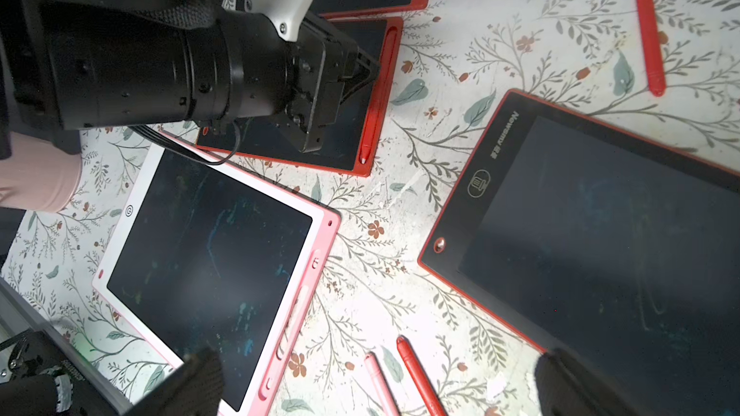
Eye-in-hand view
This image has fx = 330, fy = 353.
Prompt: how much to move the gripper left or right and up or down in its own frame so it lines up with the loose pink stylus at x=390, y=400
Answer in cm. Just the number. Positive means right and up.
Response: 0.3, -14.6

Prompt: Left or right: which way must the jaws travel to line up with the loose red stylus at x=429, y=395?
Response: right

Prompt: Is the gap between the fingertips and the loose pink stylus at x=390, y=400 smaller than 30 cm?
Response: Yes

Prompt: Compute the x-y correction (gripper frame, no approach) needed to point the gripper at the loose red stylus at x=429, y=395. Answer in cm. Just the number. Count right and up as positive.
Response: 3.0, -13.4

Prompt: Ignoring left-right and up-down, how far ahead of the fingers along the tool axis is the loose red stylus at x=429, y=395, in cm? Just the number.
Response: 7.6

